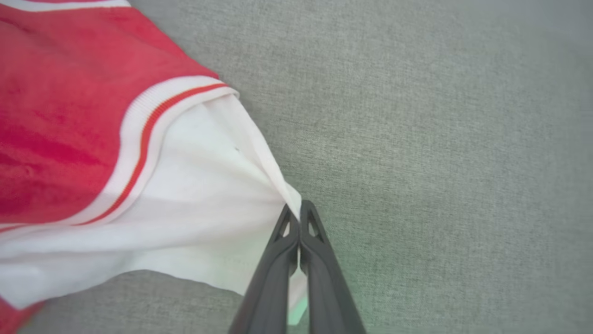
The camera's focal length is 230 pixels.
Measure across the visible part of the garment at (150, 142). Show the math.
Physical size ≈ 13.8 cm
Edges: (150, 22), (150, 269)
Size in the image = 269 - 22 = 247 px
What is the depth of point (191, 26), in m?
0.148
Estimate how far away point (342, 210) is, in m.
0.137
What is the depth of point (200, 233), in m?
0.109
